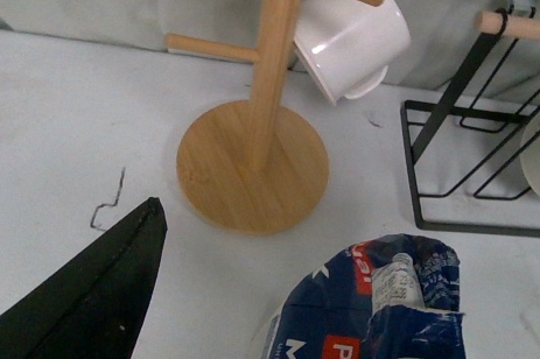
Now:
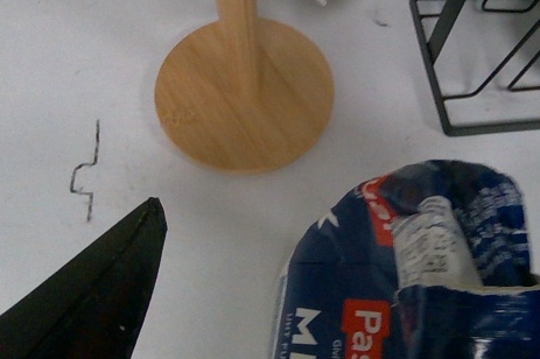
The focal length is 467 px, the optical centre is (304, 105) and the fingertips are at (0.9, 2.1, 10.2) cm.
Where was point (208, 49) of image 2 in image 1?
[228, 123]
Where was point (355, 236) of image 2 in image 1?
[340, 286]
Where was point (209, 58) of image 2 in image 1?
[227, 131]
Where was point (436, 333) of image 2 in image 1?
[394, 335]
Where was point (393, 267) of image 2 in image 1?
[368, 308]
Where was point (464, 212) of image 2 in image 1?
[421, 267]
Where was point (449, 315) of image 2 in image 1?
[404, 324]
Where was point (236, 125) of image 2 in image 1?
[242, 190]
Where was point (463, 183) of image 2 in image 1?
[422, 249]
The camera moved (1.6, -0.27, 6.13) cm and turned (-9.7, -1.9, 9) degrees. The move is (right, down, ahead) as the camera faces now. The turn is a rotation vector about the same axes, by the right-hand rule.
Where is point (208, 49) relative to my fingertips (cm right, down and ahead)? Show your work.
Match in image 1: (228, 123)
Lens distortion: small
With the camera's turn undone = (228, 123) rotated by (9.7, 1.9, -9) degrees = (241, 55)
Disparity in x = 241 - 208 = 33 px
Pixels from centre = 241 - 304 = -63 px
Depth = (focal length * move right - pixels from centre * move ahead) / disparity = (467 * 1.6 - (-63) * 6.13) / 33 = (747.2 - (-386.19)) / 33 = 1133.39 / 33 = 34.3 cm
Right of the camera = (x - centre x) * depth / focal length = (208 - 304) * 34.3 / 467 = -7.1 cm
Down from the camera = (y - centre y) * depth / focal length = (49 - 105) * 34.3 / 467 = -4.1 cm
From the fingertips = (right, down, depth) - fingertips = (-7.1, -4.1, 34.3) - (0.9, 2.1, 10.2) = (-8.0, -6.2, 24.1) cm
Between the fingers? no
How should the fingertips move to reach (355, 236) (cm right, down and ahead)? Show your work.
Match in image 1: (340, 286)
Lens distortion: small
With the camera's turn undone = (340, 286) rotated by (9.7, 1.9, -9) degrees = (374, 192)
Disparity in y = 192 - 236 = -44 px
Pixels from centre = 192 - 105 = 87 px
Depth = (focal length * move down - pixels from centre * move ahead) / disparity = (467 * (-0.27) - 87 * 6.13) / (-44) = (-126.09 - 533.31) / (-44) = -659.4 / (-44) = 15.0 cm
Right of the camera = (x - centre x) * depth / focal length = (355 - 304) * 15.0 / 467 = 1.6 cm
Down from the camera = (y - centre y) * depth / focal length = (236 - 105) * 15.0 / 467 = 4.2 cm
From the fingertips = (right, down, depth) - fingertips = (1.6, 4.2, 15.0) - (0.9, 2.1, 10.2) = (0.7, 2.1, 4.8) cm
Between the fingers? no
